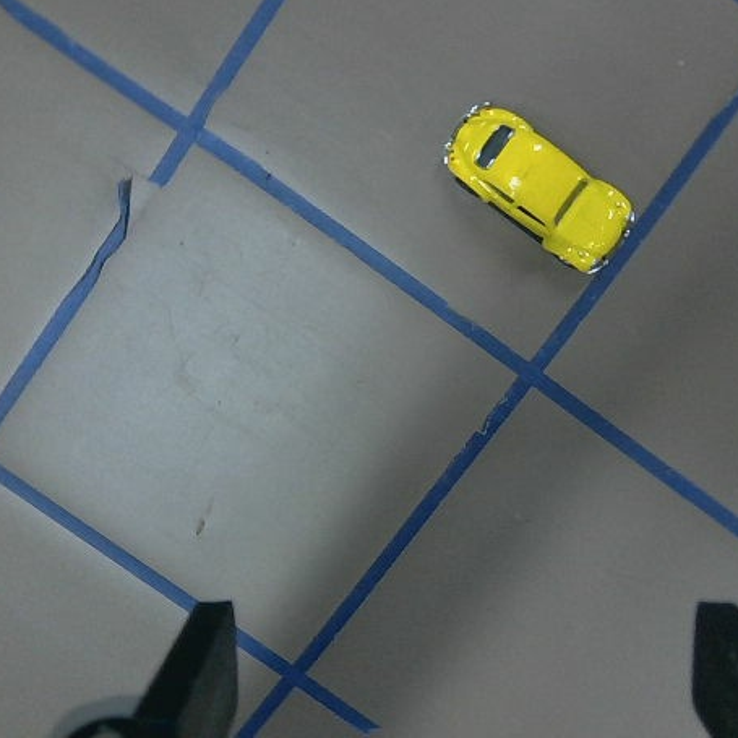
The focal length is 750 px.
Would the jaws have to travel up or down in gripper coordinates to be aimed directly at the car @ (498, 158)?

up

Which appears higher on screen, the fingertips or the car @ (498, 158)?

the car @ (498, 158)

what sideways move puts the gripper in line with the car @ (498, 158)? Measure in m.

right: 0.038

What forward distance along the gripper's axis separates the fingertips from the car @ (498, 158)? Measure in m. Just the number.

0.256

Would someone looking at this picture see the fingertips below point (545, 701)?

no

